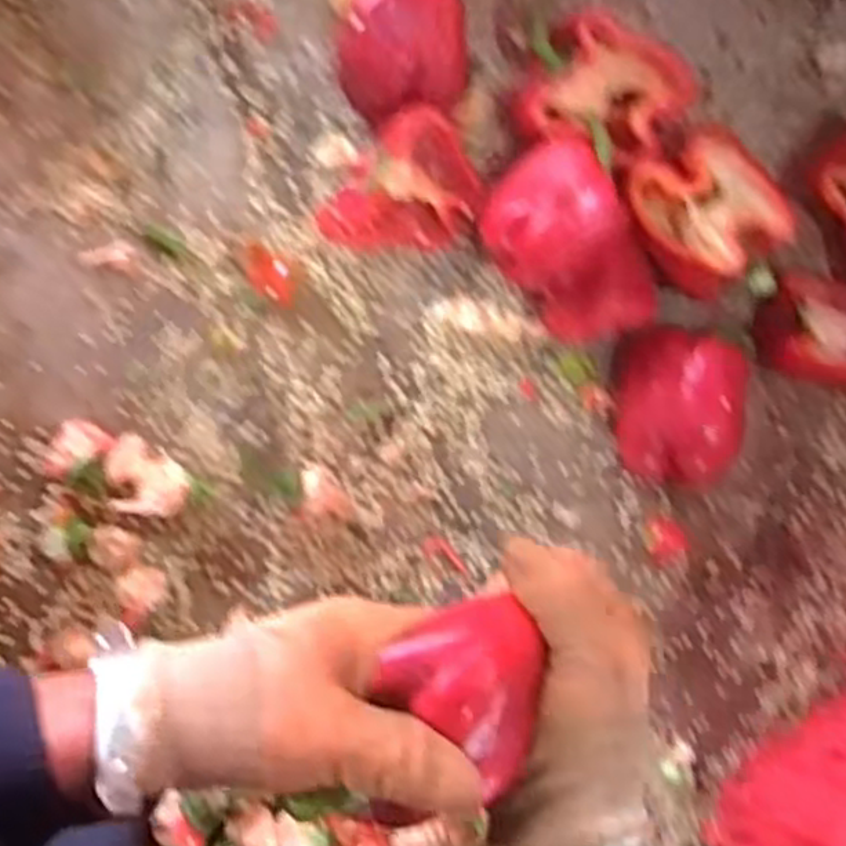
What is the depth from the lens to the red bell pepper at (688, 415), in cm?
63.3
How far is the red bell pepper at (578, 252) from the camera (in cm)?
59.9
